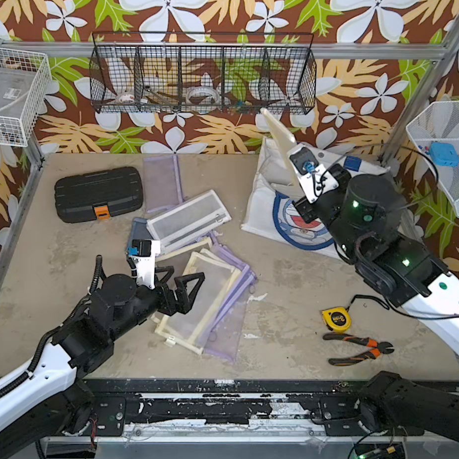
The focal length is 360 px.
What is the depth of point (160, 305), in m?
0.685
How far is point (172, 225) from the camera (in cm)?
102.0
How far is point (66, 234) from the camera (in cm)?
104.5
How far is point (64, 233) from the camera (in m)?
1.049
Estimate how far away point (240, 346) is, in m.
0.852
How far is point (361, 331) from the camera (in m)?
0.872
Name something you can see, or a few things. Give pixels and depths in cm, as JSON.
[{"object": "white mesh pouch", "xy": [204, 212], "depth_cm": 104.6}, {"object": "black plastic tool case", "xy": [95, 195], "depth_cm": 105.0}, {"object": "large purple mesh pouch", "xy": [223, 339], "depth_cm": 86.0}, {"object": "orange black pliers", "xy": [379, 347], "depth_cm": 84.3}, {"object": "yellow tape measure", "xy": [338, 319], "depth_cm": 86.3}]
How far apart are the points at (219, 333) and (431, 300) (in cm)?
52.1
